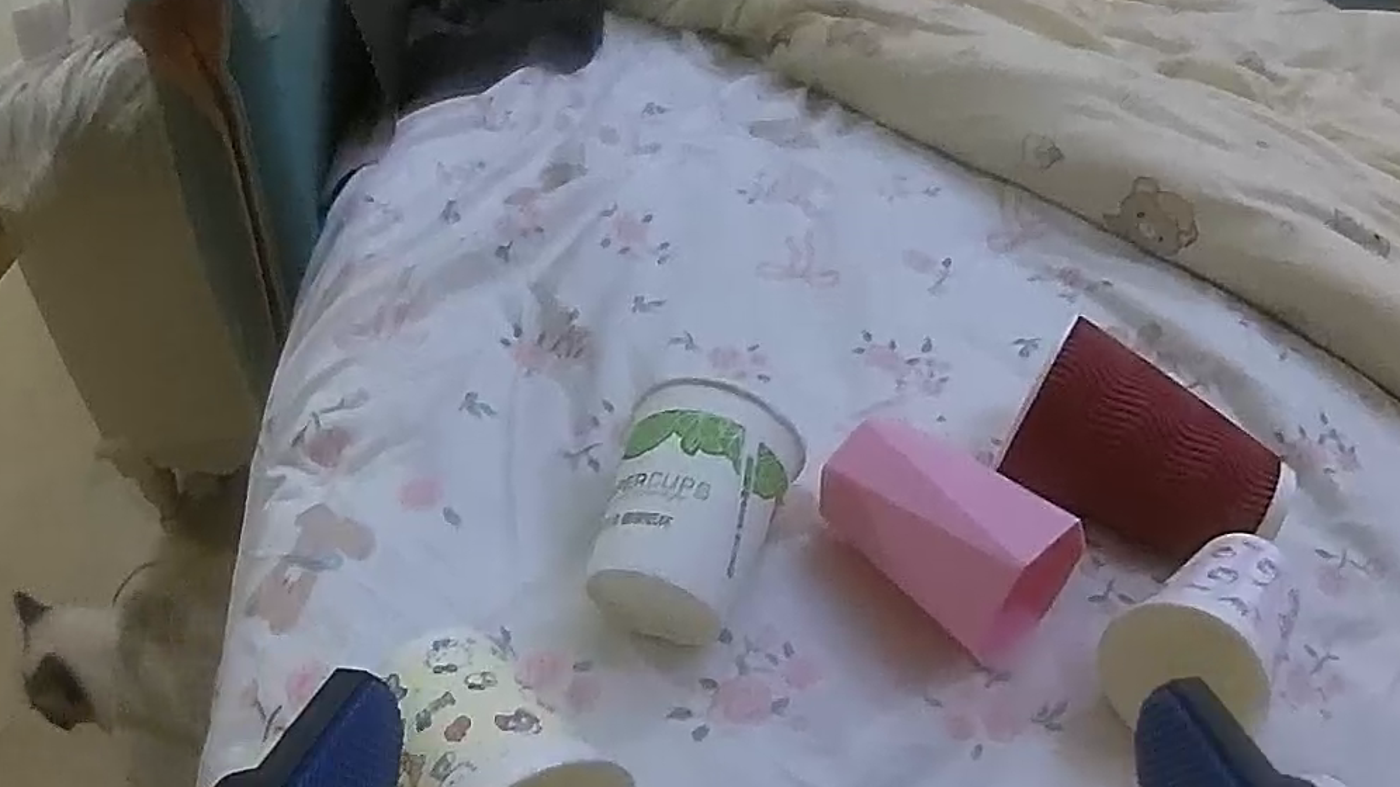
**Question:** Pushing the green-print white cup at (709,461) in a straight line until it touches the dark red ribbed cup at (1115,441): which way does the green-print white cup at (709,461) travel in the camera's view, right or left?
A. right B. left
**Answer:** A. right

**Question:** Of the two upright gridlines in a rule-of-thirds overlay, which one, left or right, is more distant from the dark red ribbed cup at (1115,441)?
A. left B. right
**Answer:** A. left

